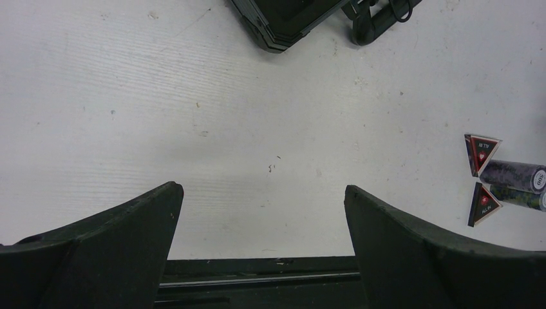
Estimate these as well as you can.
the triangular token at pixel (482, 145) separation from fingertips (m) = 0.420
